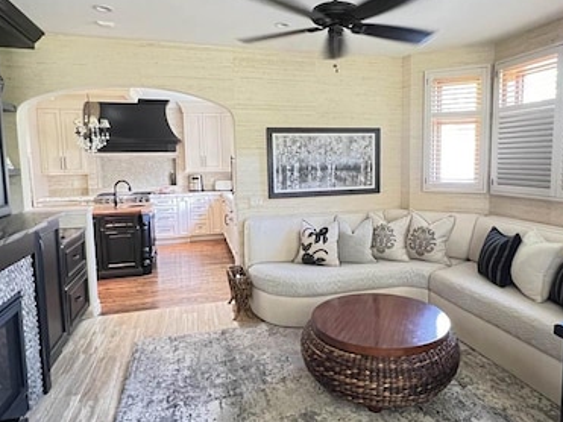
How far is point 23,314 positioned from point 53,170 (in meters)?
5.25

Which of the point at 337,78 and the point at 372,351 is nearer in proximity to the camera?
the point at 372,351

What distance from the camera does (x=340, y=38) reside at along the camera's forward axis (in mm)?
2468

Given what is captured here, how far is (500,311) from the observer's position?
110 inches

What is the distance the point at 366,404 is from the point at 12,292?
7.01 feet

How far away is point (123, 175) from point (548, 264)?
6.97m

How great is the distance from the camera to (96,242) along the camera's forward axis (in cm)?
545

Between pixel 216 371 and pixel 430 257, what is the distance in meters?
2.26

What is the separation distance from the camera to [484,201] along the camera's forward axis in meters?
4.16

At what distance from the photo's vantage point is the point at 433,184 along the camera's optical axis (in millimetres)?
4398

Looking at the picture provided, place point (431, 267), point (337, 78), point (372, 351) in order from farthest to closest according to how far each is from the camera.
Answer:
point (337, 78) > point (431, 267) > point (372, 351)

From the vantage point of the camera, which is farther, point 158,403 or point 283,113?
point 283,113

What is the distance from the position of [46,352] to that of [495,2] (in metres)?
4.03

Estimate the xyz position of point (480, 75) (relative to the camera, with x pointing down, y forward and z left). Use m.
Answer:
(-1.42, 3.98, -2.09)

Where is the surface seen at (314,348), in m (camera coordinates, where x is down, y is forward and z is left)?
(0.84, 2.50, -0.22)

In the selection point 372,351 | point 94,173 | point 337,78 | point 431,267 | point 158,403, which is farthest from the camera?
point 94,173

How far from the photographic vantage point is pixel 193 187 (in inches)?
316

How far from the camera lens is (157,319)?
408 centimetres

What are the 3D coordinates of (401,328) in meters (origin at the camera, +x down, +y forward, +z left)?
(0.73, 2.49, -0.76)

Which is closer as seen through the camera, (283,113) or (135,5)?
(135,5)

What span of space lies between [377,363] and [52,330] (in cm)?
244

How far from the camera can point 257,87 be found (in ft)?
14.0

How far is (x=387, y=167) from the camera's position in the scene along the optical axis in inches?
185
